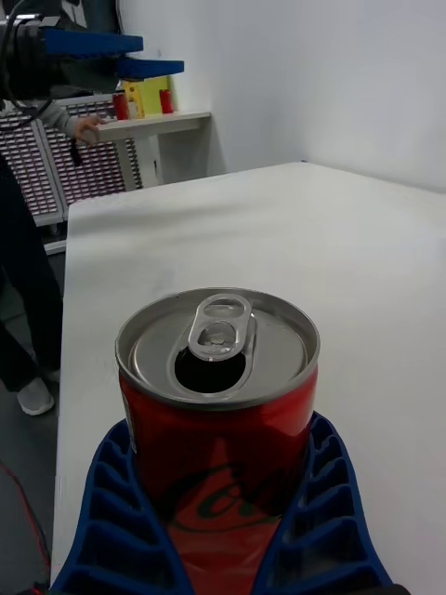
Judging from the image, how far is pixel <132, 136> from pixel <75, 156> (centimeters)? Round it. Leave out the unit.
28
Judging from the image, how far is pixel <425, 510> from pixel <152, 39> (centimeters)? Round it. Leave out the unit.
262
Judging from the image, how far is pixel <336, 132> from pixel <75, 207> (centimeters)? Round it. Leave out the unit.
61
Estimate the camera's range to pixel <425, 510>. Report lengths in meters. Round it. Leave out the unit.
0.17
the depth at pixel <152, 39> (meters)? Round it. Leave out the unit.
2.15
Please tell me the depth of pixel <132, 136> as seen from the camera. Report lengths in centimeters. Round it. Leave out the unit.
155
